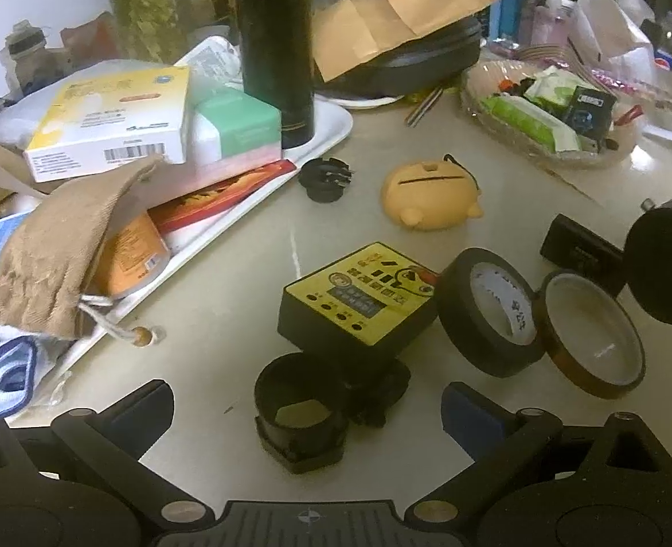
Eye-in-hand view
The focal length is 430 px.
Question: Along the viewing direction, how far away is point <452, 356>, in millimeters? No need to be exact.
Answer: 230

Question: Next: point <9, 212> or point <256, 336>, which is closer to the camera?
Answer: point <256, 336>

Question: Estimate the distance that separates point <256, 336> and point <313, 220>. (in millimeters) No need to be exact.
Answer: 106

Question: the depth at point <313, 220>, in millimeters? No need to be exact.
Answer: 310

Question: Looking at this photo, what's the depth of point <45, 156>, in millimeters? No need to be exact.
Answer: 220

Question: 200 millimetres: is point <118, 94> farther than that from the camera? True or false?
Answer: true

Question: Say how far point <452, 356> is from point <118, 94>. (in millimeters) No need to be exact.
Answer: 282

